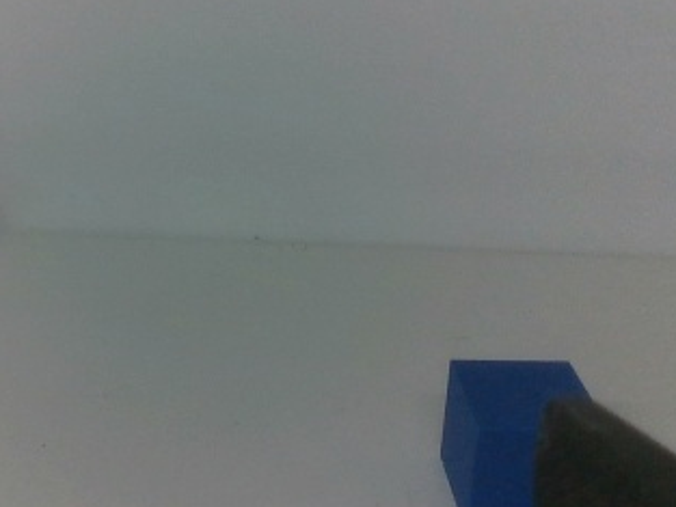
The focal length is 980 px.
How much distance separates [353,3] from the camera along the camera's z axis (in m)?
0.588

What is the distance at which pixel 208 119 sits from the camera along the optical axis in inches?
24.21

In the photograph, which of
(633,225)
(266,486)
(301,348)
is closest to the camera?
(266,486)

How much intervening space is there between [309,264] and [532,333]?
0.143m

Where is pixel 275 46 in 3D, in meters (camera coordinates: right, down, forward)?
(-0.038, -0.127, 0.597)

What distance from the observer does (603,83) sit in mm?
618

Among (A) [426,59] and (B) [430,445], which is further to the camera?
(A) [426,59]

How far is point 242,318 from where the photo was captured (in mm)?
557

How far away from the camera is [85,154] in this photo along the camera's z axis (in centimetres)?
62.1

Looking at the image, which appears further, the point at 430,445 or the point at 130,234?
the point at 130,234

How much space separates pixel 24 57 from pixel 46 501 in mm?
306

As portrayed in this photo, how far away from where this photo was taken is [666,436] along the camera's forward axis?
1.588 feet

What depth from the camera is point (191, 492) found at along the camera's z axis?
415 mm

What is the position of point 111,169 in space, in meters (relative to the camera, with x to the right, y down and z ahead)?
(-0.148, -0.055, 0.626)

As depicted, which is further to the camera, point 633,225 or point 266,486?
point 633,225

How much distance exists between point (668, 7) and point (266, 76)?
23.6 cm

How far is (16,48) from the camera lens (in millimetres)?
589

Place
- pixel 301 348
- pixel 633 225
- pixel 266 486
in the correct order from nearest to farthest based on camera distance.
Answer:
pixel 266 486, pixel 301 348, pixel 633 225

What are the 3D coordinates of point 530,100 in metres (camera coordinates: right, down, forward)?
(0.116, -0.094, 0.620)

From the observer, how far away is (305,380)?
502 mm

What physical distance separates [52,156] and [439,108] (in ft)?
0.817

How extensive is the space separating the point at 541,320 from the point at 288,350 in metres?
0.150

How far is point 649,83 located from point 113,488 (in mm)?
403
